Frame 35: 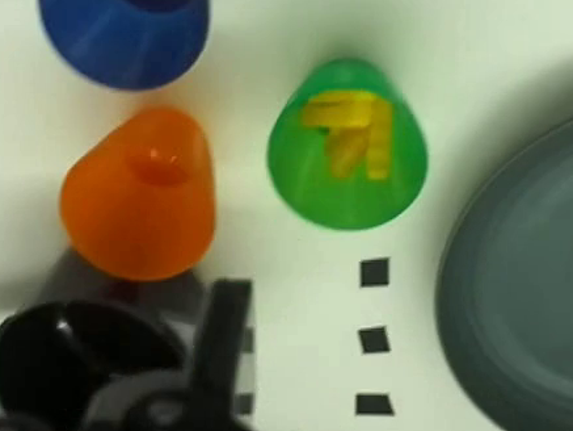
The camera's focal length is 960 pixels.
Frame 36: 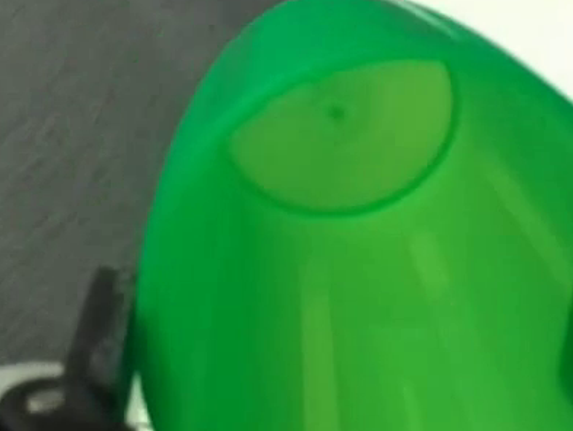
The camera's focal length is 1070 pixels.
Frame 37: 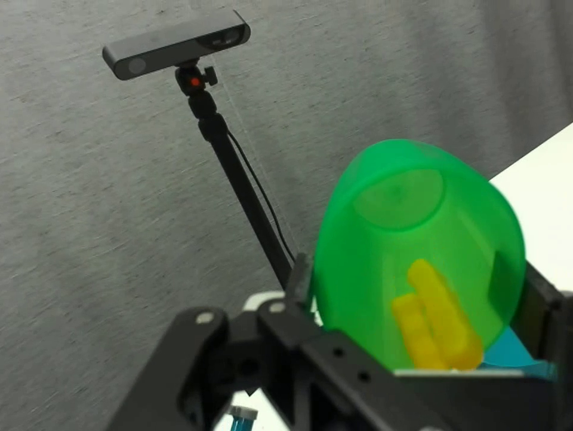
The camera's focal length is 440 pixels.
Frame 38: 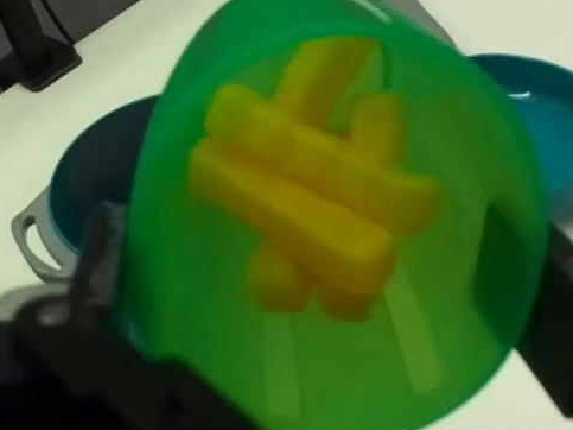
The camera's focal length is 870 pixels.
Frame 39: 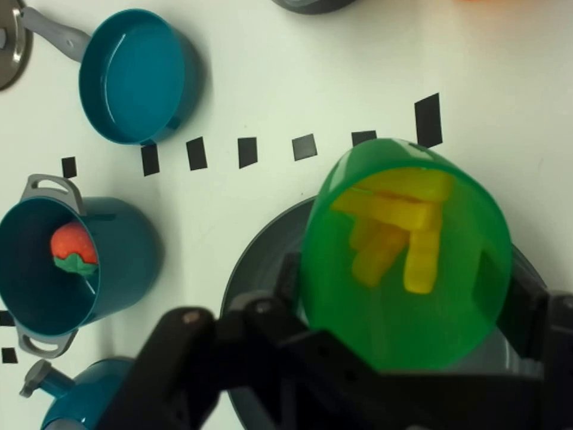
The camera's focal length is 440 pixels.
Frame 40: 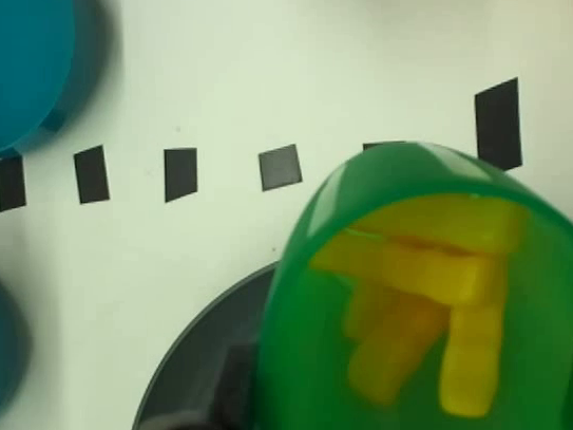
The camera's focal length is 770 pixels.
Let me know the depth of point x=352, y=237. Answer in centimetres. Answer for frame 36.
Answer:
around 19.7cm
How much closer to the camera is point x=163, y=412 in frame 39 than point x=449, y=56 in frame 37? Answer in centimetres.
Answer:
112.3cm
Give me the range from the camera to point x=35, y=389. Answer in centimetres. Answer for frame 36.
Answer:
around 12.0cm
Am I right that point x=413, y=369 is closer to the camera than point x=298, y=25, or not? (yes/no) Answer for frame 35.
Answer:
no
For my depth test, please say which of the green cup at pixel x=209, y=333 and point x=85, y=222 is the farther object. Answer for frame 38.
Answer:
point x=85, y=222
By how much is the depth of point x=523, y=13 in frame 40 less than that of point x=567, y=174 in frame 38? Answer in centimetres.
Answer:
12.6cm
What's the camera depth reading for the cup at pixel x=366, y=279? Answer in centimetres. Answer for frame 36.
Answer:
around 19.4cm
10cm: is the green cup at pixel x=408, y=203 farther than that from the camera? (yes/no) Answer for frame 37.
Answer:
yes
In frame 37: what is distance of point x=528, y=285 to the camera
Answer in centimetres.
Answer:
around 13.0cm
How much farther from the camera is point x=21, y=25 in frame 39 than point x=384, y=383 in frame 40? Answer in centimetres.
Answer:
26.8cm
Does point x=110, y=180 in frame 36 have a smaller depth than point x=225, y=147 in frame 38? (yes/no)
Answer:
no
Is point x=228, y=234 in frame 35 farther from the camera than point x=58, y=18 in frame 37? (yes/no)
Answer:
no
